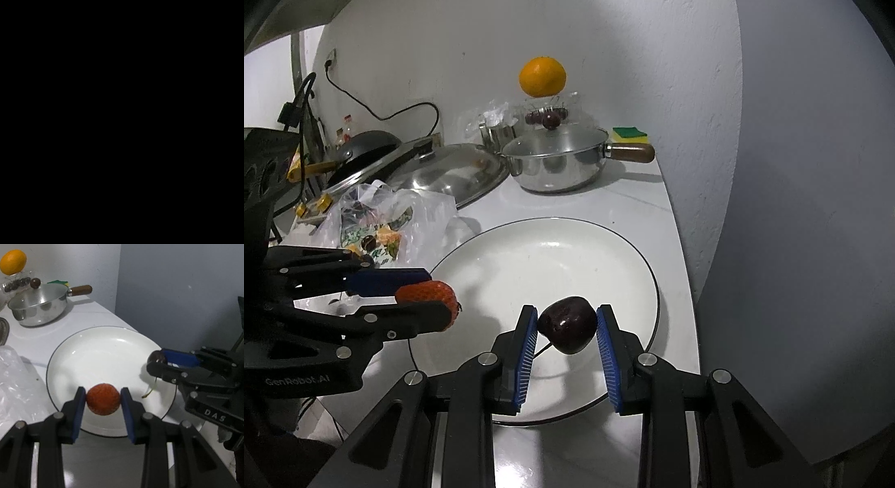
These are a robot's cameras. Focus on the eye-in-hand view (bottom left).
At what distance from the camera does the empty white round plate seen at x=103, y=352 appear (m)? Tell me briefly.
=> 0.226m, roughly.
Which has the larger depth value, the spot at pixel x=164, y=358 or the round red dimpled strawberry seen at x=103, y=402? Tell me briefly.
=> The spot at pixel x=164, y=358.
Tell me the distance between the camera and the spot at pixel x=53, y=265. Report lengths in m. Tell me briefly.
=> Maybe 0.384m.
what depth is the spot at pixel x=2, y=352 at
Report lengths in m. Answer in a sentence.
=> It's 0.130m away.
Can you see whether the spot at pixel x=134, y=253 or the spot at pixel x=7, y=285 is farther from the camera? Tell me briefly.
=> The spot at pixel x=134, y=253.
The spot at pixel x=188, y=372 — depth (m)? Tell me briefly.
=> Roughly 0.123m.
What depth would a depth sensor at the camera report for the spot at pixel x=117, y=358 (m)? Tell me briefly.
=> 0.224m, roughly.
